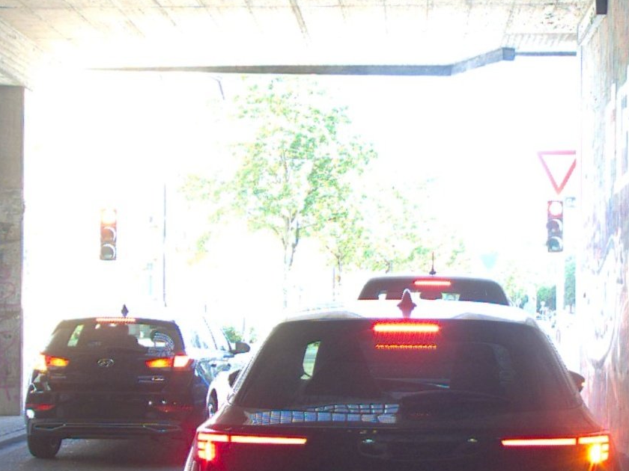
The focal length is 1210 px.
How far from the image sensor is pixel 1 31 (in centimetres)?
1511

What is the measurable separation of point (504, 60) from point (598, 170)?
296cm

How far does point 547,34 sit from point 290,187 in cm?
3904

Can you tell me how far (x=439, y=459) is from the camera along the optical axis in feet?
13.9

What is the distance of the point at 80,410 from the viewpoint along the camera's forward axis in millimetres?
11231

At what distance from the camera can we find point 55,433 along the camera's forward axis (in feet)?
38.5

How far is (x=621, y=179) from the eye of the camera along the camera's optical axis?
40.9ft

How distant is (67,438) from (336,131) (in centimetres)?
4315

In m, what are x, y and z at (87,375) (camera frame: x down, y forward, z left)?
(1.27, 11.72, 2.12)

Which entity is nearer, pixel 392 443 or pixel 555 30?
pixel 392 443

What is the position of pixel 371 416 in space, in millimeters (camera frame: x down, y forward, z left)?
(622, 4348, -206)

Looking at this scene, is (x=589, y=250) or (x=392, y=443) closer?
(x=392, y=443)

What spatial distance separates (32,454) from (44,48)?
19.7ft

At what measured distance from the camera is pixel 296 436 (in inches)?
170

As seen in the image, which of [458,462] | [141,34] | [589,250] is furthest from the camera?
[141,34]

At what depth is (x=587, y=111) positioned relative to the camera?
1518 centimetres

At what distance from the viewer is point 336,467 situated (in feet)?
14.2

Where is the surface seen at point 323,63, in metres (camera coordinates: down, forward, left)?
(-2.34, 17.46, -0.15)

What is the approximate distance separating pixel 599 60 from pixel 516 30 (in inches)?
58.9

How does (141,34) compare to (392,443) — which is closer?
(392,443)

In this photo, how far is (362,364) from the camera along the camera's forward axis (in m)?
4.70

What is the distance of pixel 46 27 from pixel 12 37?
0.43 metres

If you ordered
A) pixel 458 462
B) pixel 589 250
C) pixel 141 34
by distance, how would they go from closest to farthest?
pixel 458 462, pixel 589 250, pixel 141 34
